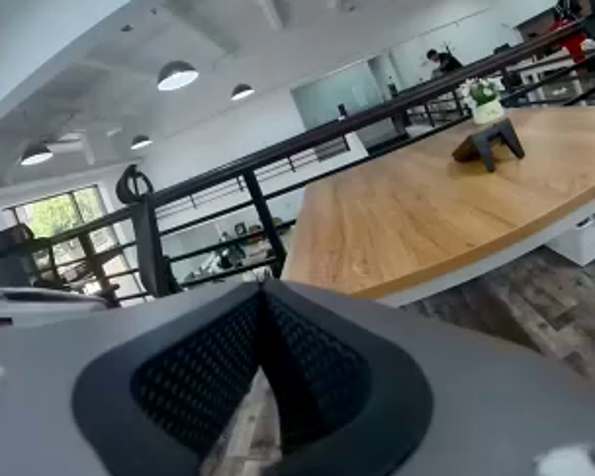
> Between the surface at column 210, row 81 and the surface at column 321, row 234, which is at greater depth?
the surface at column 210, row 81
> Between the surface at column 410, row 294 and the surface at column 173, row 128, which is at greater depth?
the surface at column 173, row 128
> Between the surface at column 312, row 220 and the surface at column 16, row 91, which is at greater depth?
the surface at column 16, row 91
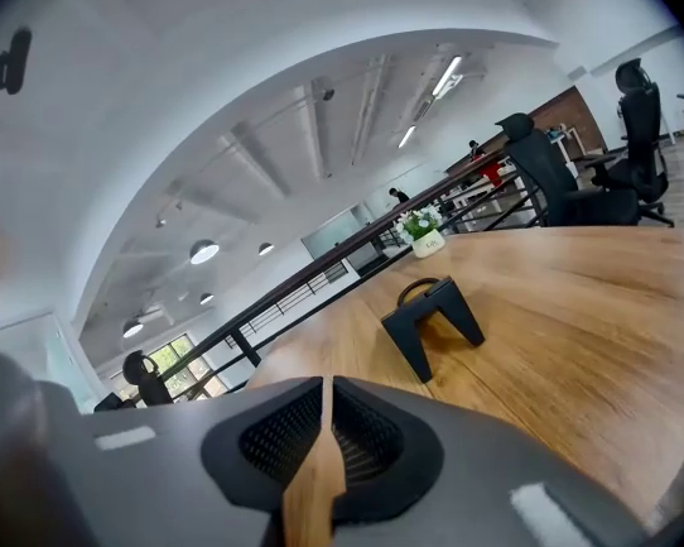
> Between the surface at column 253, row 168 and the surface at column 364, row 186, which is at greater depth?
the surface at column 364, row 186
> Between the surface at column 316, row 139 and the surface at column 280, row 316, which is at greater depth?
the surface at column 280, row 316
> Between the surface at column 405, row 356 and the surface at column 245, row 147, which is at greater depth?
the surface at column 245, row 147
